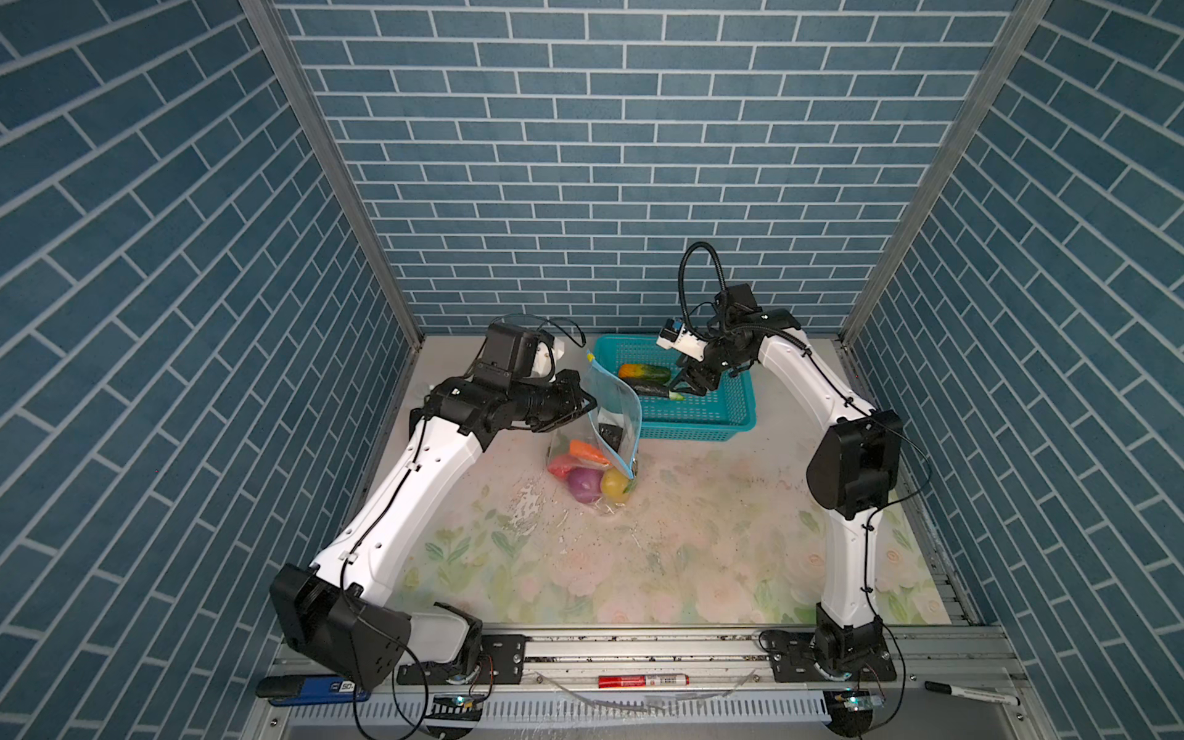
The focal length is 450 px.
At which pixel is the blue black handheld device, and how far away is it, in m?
(278, 690), 0.672 m
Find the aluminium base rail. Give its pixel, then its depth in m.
(964, 684), 0.729 m
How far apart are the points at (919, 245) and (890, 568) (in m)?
0.677
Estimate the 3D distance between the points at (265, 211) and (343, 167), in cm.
22.1
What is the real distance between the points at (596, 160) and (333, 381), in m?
0.688
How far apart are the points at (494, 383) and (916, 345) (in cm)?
92.9
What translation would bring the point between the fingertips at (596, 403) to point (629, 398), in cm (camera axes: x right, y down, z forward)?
5.5, -0.7, 4.2
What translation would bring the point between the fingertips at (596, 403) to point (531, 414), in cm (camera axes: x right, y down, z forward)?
-8.2, 0.7, -12.4
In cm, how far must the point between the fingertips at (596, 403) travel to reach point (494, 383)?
21.7
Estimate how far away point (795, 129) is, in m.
0.859
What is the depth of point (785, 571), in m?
0.850
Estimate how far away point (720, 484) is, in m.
0.963
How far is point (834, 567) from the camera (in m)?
0.639
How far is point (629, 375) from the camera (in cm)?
110.8
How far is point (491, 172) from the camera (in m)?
0.919
